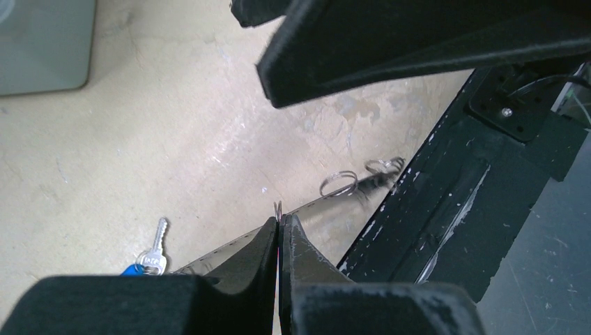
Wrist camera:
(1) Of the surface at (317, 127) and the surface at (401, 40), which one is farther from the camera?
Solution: The surface at (317, 127)
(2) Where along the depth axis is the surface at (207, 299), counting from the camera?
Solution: Roughly 3.8 cm
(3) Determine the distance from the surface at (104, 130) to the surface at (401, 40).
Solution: Roughly 32.6 cm
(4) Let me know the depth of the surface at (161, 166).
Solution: Roughly 29.5 cm
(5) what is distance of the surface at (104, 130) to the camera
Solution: Roughly 30.6 cm
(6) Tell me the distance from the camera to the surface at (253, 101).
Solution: Roughly 31.5 cm
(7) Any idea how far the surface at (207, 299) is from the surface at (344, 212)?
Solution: Roughly 25.1 cm
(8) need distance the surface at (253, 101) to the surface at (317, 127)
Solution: Roughly 7.3 cm
